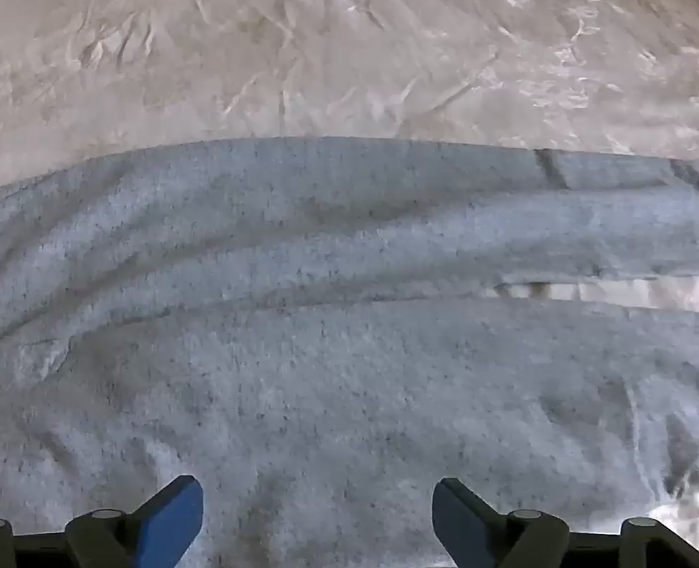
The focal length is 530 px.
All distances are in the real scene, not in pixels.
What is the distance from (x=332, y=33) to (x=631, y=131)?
342 mm

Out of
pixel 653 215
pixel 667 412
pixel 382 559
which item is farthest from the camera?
pixel 653 215

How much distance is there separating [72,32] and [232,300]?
1.710 ft

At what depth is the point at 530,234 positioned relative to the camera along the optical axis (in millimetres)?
409

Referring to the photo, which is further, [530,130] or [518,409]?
[530,130]

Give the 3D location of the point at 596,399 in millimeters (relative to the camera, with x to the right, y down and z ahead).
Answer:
(179, 76, 345)

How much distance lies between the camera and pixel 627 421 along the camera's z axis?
33.7 cm

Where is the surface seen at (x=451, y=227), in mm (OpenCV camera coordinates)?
(79, -45, 405)

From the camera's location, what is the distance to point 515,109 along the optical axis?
494 mm

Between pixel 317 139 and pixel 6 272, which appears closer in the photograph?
pixel 6 272

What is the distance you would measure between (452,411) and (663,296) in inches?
9.07

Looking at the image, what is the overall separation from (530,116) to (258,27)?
0.318 m

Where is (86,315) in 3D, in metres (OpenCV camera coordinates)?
(-0.183, 0.017, 0.337)

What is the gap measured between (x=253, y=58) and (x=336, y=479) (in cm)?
43.8

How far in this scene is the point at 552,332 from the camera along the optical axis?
366 millimetres

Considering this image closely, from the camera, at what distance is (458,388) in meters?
0.332

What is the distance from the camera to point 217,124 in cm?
47.0

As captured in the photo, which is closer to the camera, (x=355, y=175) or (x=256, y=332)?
(x=256, y=332)

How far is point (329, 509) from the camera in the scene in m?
0.282

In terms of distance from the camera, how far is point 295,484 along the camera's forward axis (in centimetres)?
28.9

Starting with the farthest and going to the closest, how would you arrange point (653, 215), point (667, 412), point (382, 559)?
point (653, 215)
point (667, 412)
point (382, 559)

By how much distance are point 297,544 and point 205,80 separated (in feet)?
1.463

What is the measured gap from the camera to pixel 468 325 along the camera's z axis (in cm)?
35.8
